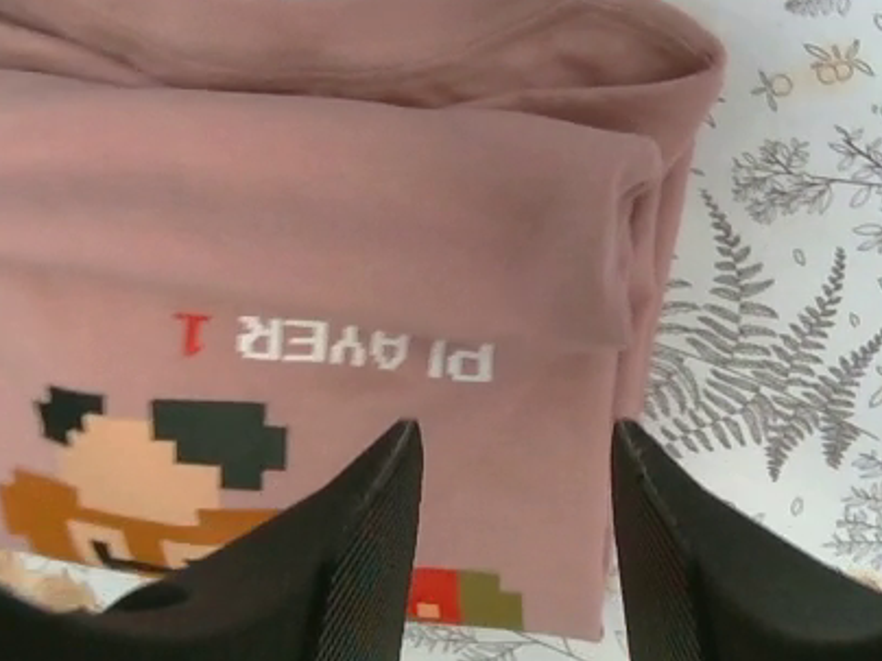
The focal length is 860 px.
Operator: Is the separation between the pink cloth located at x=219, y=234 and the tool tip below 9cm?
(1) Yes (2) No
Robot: (2)
